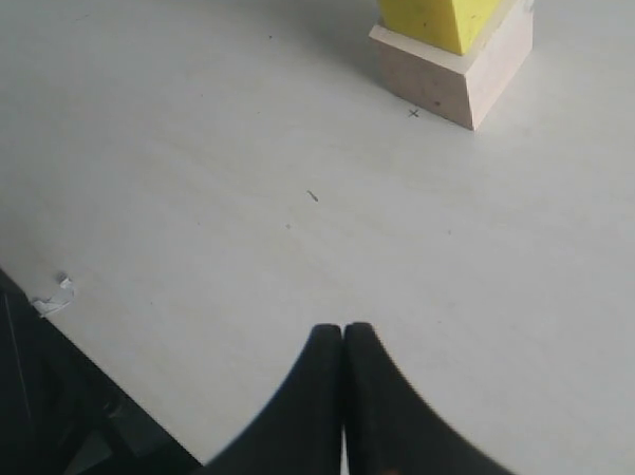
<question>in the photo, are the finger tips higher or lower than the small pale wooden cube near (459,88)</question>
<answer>The finger tips are lower in the photo.</answer>
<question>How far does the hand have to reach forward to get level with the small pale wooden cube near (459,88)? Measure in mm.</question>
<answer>264 millimeters more.</answer>
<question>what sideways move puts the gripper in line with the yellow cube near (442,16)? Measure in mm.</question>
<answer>Approximately 64 millimeters right.</answer>
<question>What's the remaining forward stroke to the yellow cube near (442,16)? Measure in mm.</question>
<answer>233 millimeters or so.</answer>
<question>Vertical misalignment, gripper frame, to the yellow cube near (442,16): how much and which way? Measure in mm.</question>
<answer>I'd say 78 millimeters up.</answer>
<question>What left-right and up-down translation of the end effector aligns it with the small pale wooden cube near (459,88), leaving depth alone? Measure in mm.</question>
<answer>85 millimeters right and 33 millimeters up to line up with the small pale wooden cube near (459,88).</answer>
